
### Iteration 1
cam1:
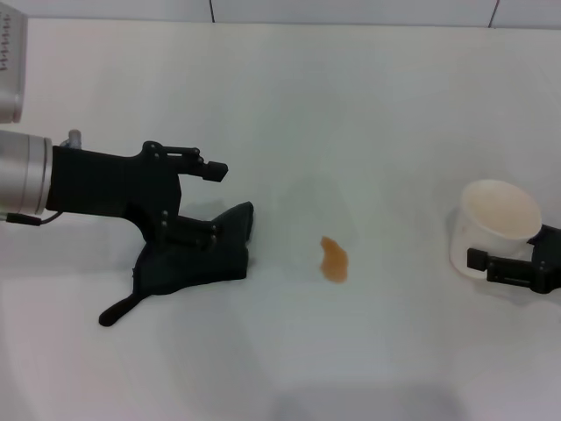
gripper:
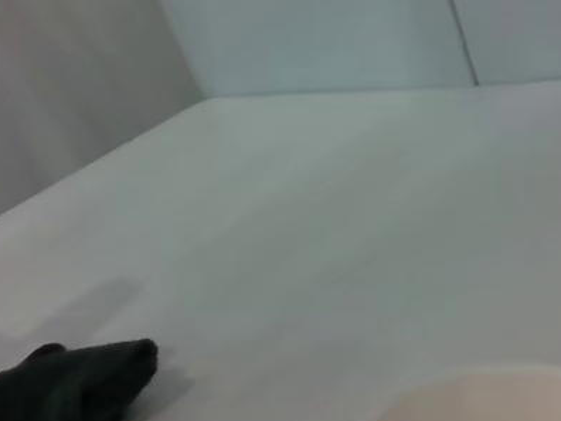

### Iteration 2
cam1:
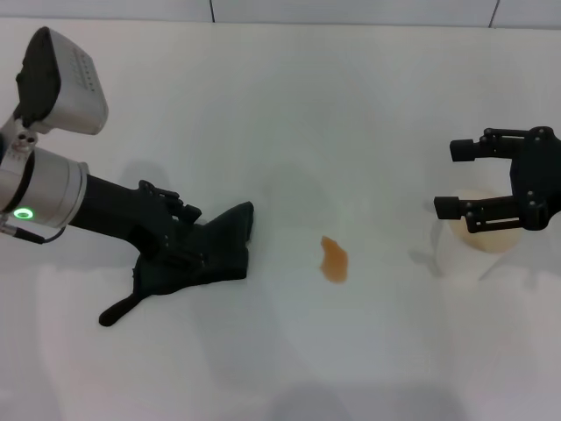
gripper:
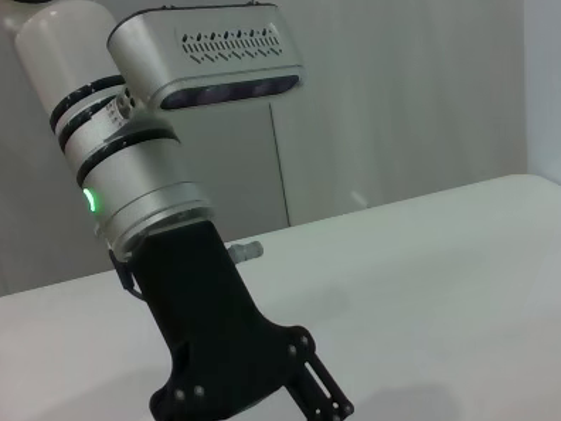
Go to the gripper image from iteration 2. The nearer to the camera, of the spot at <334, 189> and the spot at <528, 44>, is the spot at <528, 44>.
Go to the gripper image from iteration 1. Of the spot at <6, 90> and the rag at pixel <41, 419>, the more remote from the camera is the spot at <6, 90>.
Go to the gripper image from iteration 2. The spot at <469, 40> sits 47.5 inches from the camera.
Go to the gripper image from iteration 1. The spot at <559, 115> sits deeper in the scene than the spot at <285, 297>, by 2.7 inches.
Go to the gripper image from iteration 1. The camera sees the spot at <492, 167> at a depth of 19.2 inches.
